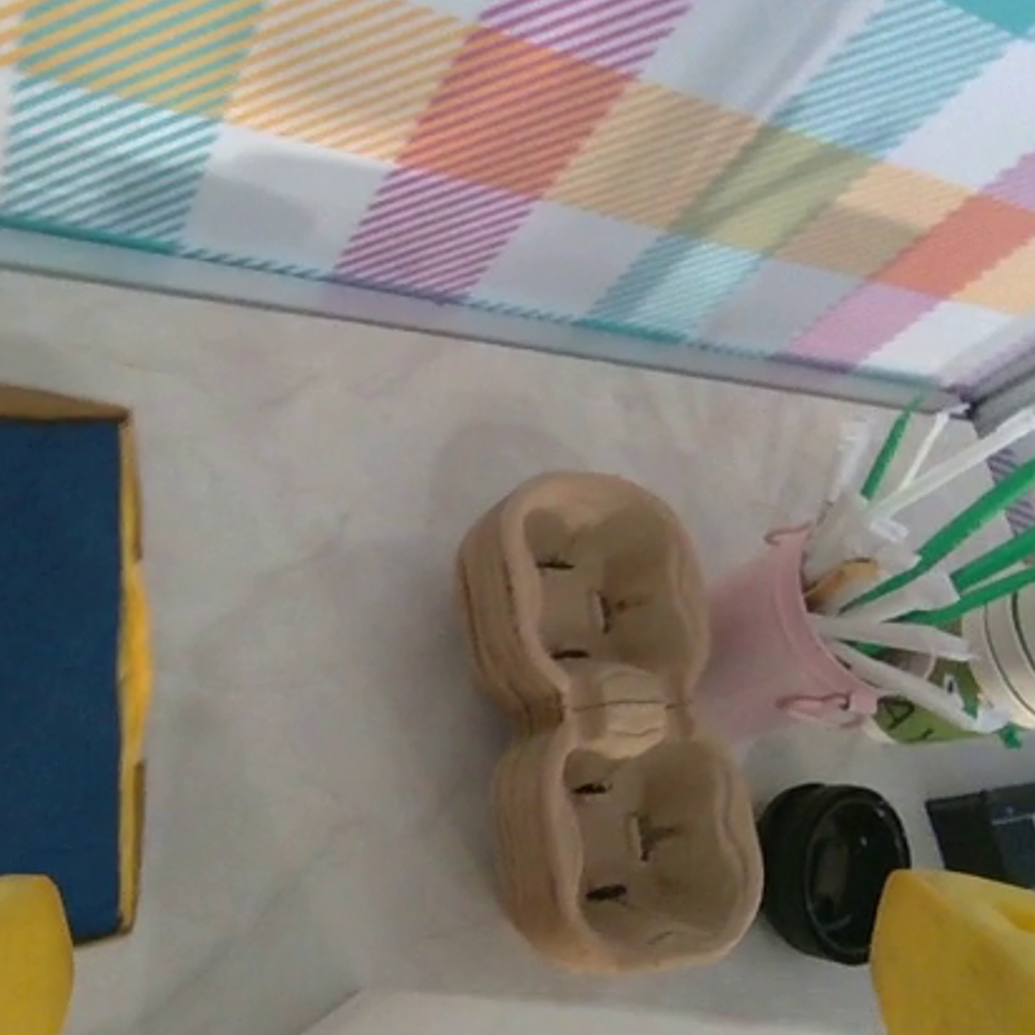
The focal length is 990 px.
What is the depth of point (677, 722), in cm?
44.6
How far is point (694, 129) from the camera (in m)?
0.505
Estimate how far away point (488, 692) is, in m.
0.453
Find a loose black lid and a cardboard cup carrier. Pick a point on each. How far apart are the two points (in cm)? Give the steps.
Loose black lid: pixel (835, 870), depth ≈ 52.5 cm
Cardboard cup carrier: pixel (601, 714), depth ≈ 42.0 cm
Difference across the image ≈ 17.3 cm
Depth difference = 52.5 − 42.0 = 10.5 cm
Distance = √(difference across the image² + depth difference²) = √(17.3² + 10.5²) = 20.2 cm
